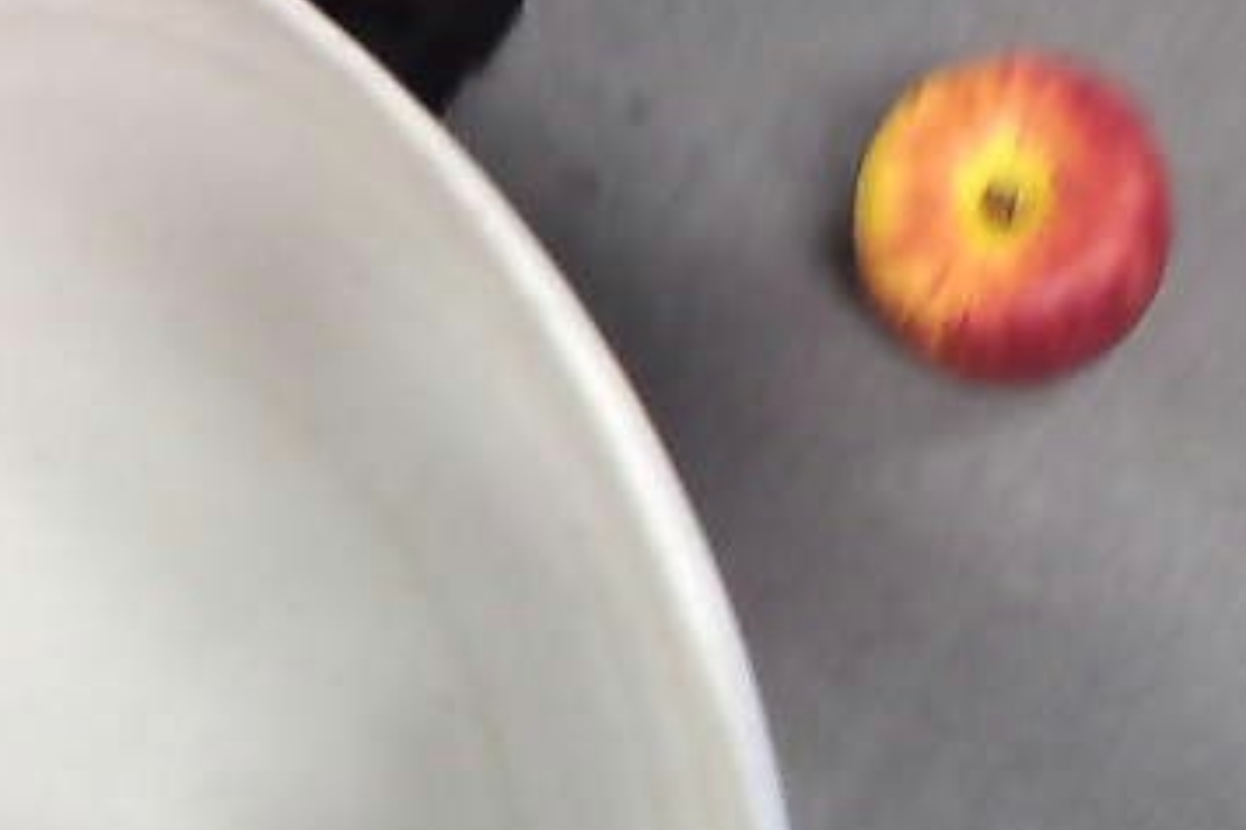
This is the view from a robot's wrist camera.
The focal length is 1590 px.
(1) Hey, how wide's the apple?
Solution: roughly 7.4 centimeters
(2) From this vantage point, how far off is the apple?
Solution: roughly 36.5 centimeters
